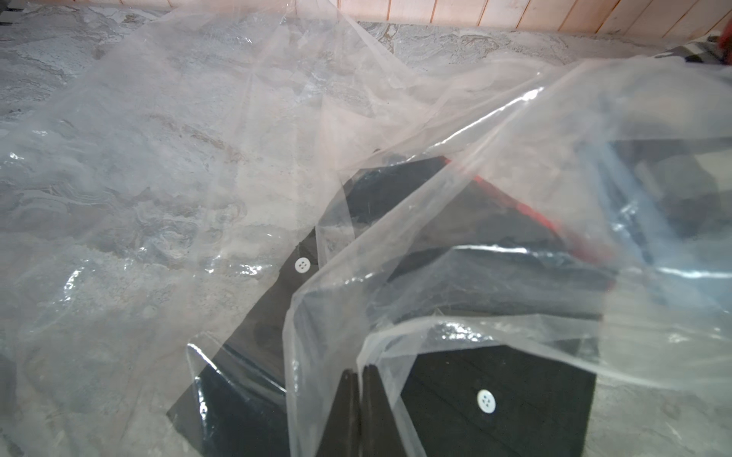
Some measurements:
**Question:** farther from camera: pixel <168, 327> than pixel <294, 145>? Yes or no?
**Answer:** no

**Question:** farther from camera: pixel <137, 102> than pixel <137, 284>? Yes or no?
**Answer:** yes

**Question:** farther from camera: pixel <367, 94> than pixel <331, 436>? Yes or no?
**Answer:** yes

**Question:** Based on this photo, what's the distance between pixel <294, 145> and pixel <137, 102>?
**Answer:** Estimated: 7.3 in.

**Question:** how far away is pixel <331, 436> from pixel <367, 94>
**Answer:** Approximately 12.4 in.

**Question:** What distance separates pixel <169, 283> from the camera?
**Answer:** Its depth is about 8.4 in.

